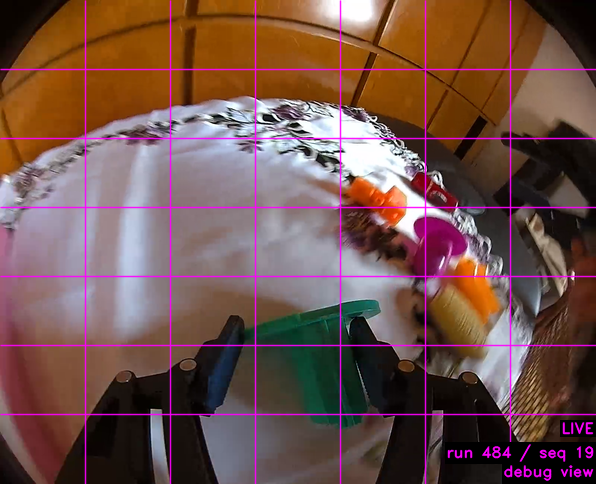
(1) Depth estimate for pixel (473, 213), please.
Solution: Maybe 30.1 centimetres.
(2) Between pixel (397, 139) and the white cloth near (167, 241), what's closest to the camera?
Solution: I'd say the white cloth near (167, 241).
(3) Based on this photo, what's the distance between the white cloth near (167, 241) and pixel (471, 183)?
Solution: Approximately 56.0 centimetres.
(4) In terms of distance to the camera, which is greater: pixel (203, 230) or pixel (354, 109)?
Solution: The farther one is pixel (354, 109).
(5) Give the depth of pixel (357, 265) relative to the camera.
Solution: 17.1 centimetres, roughly.
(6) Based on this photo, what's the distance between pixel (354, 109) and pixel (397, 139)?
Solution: Just about 11.3 centimetres.
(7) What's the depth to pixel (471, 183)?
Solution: About 37.9 centimetres from the camera.
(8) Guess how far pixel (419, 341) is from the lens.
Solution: It's 14.3 centimetres away.
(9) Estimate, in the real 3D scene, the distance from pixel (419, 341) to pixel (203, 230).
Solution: approx 17.9 centimetres
